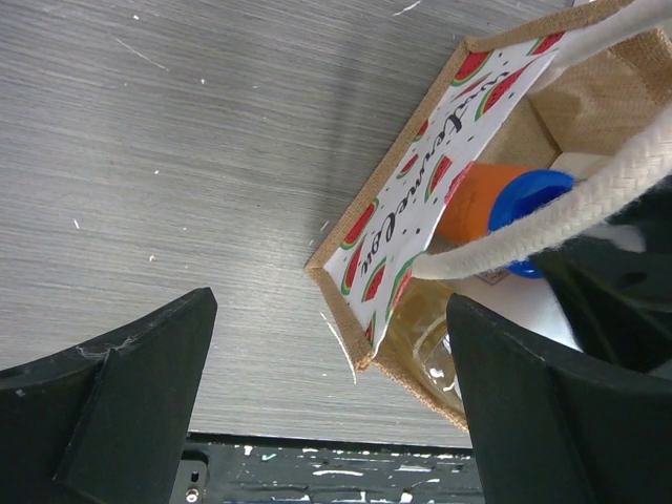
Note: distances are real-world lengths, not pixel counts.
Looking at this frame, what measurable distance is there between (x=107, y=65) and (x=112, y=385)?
271 millimetres

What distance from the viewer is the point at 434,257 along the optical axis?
0.553 ft

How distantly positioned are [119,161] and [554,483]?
0.311 metres

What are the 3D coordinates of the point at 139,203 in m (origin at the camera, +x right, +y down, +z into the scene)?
(-0.145, -0.038, 0.302)

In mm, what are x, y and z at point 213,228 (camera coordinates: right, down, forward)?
(-94, -20, 317)

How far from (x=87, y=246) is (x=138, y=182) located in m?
0.062

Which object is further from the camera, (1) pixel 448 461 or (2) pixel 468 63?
(1) pixel 448 461

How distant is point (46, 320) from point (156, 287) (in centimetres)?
8.5

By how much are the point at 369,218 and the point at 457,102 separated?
0.100 meters

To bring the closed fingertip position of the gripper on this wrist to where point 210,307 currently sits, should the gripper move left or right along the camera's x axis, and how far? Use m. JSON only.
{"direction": "left", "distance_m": 0.043}

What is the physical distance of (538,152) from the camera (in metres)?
0.349

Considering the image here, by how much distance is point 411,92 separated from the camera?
12.57 inches

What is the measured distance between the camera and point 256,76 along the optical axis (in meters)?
0.295

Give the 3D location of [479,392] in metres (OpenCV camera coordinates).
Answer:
(0.041, 0.039, 0.118)

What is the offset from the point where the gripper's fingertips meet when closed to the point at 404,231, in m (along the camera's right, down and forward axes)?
(0.039, -0.029, 0.070)

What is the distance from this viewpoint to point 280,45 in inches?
11.55

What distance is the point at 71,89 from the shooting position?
0.276m

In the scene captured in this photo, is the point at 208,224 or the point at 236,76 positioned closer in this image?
the point at 236,76

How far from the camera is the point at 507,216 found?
19.7cm

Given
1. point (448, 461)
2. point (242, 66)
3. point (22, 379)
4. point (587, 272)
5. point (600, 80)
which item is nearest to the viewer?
point (22, 379)

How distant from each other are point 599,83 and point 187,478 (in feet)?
1.417

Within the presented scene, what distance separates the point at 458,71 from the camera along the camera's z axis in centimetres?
31.5

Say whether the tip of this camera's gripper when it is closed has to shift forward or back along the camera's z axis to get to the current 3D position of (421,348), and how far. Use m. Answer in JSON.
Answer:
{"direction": "forward", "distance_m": 0.057}

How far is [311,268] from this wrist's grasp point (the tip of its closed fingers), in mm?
189

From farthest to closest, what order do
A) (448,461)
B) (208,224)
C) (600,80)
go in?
(448,461) → (208,224) → (600,80)

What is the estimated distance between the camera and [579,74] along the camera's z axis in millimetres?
254

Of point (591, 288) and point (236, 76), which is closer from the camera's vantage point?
point (591, 288)
